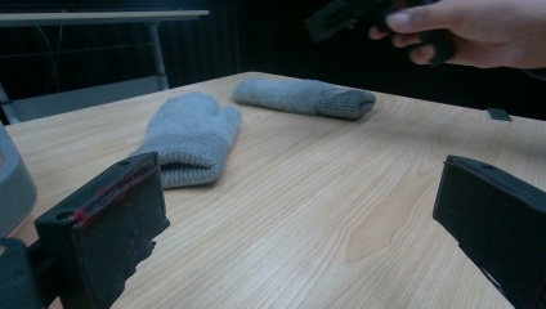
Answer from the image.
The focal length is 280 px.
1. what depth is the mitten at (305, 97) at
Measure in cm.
39.3cm
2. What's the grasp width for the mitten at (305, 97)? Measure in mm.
51mm
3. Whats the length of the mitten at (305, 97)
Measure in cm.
21.1cm
